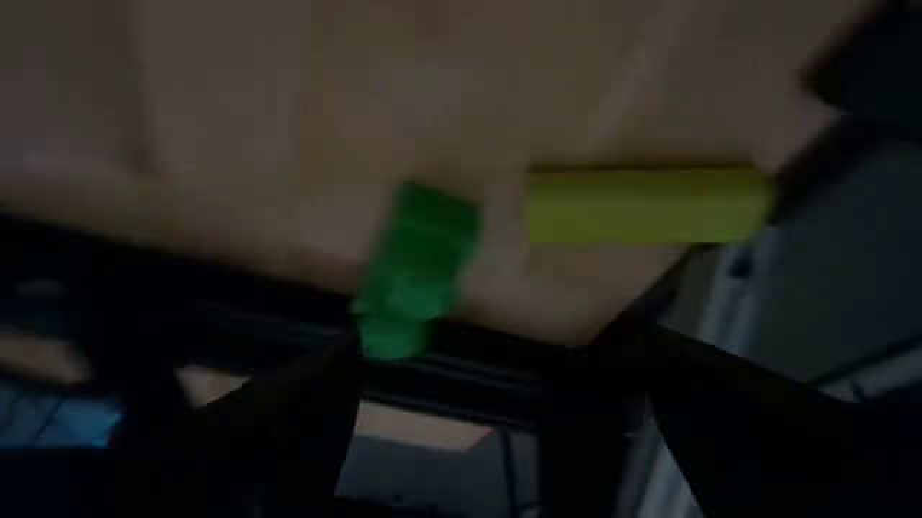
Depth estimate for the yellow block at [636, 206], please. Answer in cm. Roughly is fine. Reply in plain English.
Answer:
The camera sees the yellow block at [636, 206] at a depth of 15 cm.
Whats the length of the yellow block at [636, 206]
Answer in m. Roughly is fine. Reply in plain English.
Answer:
At its longest, the yellow block at [636, 206] measures roughly 0.08 m.
